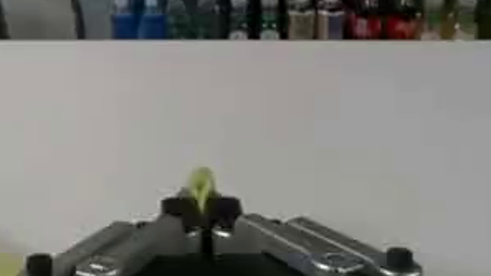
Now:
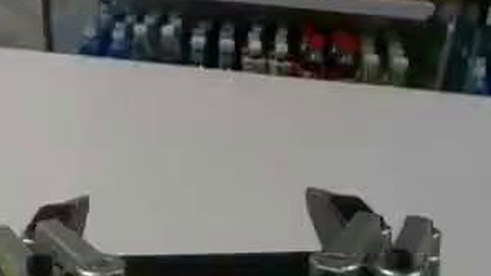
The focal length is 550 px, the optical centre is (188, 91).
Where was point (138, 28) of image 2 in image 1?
out of view
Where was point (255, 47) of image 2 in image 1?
out of view
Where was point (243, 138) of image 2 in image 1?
[325, 128]
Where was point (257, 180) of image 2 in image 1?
[354, 189]
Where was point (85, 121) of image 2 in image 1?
[127, 125]
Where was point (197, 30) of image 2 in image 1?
out of view
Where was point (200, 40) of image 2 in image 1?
out of view
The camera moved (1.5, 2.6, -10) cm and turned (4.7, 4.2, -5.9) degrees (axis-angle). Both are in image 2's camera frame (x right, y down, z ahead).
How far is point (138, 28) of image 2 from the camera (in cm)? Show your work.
Same point in image 1: out of view, so can't triangulate
Estimated depth ≈ 141.3 cm
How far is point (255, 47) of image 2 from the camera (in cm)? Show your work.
Same point in image 1: out of view, so can't triangulate
Estimated depth ≈ 137.2 cm
